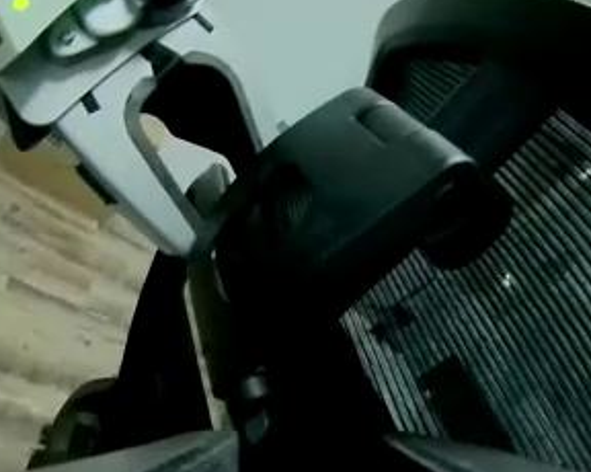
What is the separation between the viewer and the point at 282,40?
178.4cm

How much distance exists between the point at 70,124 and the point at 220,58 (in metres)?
0.088

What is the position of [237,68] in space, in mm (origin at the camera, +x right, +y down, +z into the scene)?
(-33, -96, 169)

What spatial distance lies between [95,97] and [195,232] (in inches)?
3.09

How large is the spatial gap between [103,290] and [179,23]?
1530 millimetres

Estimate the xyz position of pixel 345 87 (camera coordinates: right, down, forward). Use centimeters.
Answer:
(33.7, -102.7, 204.7)

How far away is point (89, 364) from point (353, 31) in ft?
7.570

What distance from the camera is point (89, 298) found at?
1.247 m

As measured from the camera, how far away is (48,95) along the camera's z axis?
0.100m

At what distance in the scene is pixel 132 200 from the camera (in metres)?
0.133

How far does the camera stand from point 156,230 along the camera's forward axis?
0.146 meters

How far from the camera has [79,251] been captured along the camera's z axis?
4.534 feet

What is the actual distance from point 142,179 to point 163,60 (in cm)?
6.4

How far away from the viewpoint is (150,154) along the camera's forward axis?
0.140 m

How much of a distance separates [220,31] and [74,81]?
85 mm

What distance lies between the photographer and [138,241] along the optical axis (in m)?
1.820

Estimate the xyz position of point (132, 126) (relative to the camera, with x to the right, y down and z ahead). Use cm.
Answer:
(-7.4, -5.2, 13.2)

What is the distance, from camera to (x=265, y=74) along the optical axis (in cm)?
188.9
